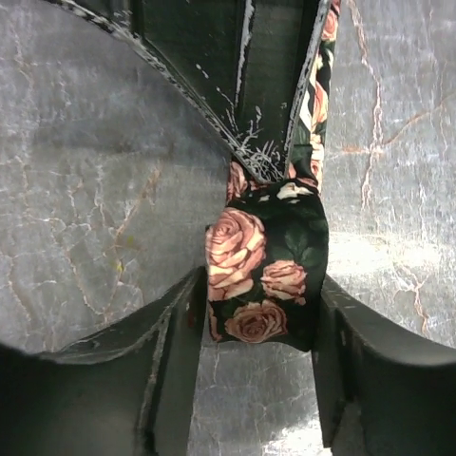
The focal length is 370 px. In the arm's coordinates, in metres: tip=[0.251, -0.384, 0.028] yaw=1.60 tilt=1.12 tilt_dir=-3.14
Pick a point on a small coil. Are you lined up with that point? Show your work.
Small coil: at (264, 275)
Going straight down, the gripper lands at: (256, 275)
Offset right in the image: about 0.002 m
Offset up in the image: about -0.003 m
Image right, in the arm's axes = (cos(yaw), sin(yaw)) = (cos(1.60), sin(1.60)) = (-0.029, 1.000)
Image up, in the arm's axes = (-sin(yaw), cos(yaw)) = (-1.000, -0.029)
Move = offset right * image right + offset up * image up = 0.002 * (-0.029, 1.000) + (-0.003) * (-1.000, -0.029) = (0.003, 0.002) m
Goal = tip + move = (0.251, -0.384) + (0.003, 0.002) = (0.254, -0.382) m
Length of the move = sqrt(0.003^2 + 0.002^2) = 0.004 m
Lined up (within 0.02 m)? 0.004 < 0.02, so yes
